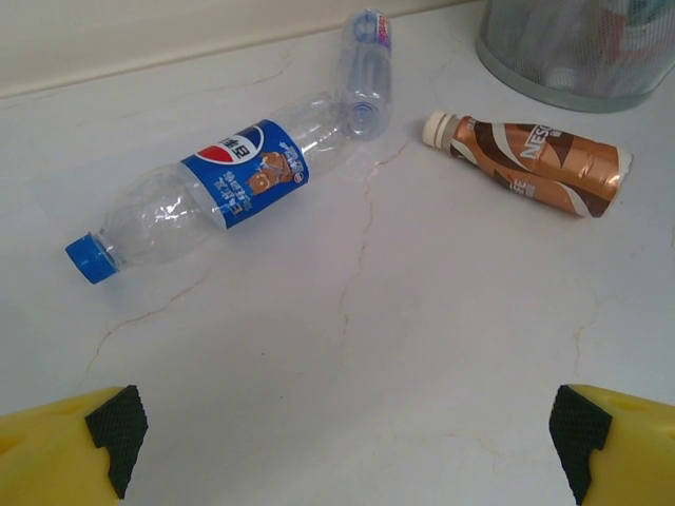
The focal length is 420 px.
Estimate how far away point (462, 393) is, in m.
0.262
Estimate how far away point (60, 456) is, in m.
0.070
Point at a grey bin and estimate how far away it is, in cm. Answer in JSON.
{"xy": [576, 63], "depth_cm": 40.9}
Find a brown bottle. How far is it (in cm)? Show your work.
Position in the image: (532, 163)
Endpoints: (423, 130), (619, 187)
Size in the image = sqrt((619 - 423)**2 + (187 - 130)**2) = 204 px
Real size ~ 16.5 cm
Distance from the camera = focal length * real size / size in the image = 420 * 16.5 / 204 = 34.0 cm
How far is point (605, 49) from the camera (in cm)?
39.0
